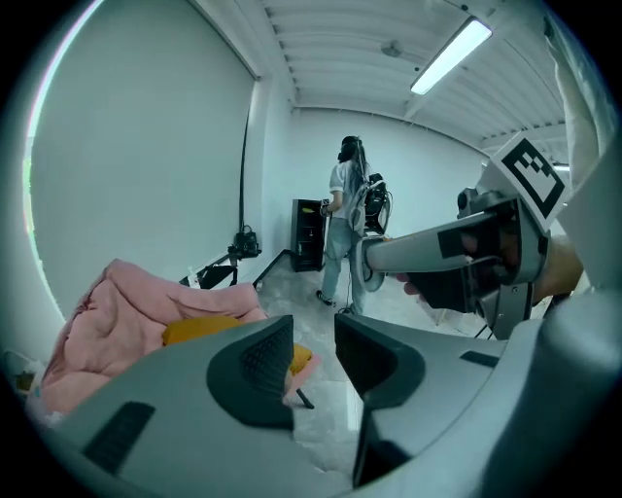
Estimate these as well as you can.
Check: the spot at pixel column 245, row 119 nearer than 50 centimetres to camera?

No

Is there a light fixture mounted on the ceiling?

Yes, there is.

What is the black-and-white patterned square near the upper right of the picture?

It is a fiducial marker, printed in black and white.

What's the depth of the spot at pixel column 240, row 246 in this frame in cm? Round it. Digits only.

149

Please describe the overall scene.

The view shows a pale-walled room with a ribbed ceiling, seen through a wide-angle lens with gripper jaws in the foreground. A person with long dark hair stands toward the back, wearing a light top, blue trousers and equipment on the back. Pink padded fabric with a mustard-yellow item lies on the left, while a hand and another handheld device are visible on the right.

Tell me: the spot at pixel column 283, row 247 or the pillow at column 199, row 329, which is nearer the camera?

pillow at column 199, row 329

How much distance lies between the pillow at column 199, row 329 and the spot at pixel column 240, row 246, point to point in cm? Round it. Digits only.

118

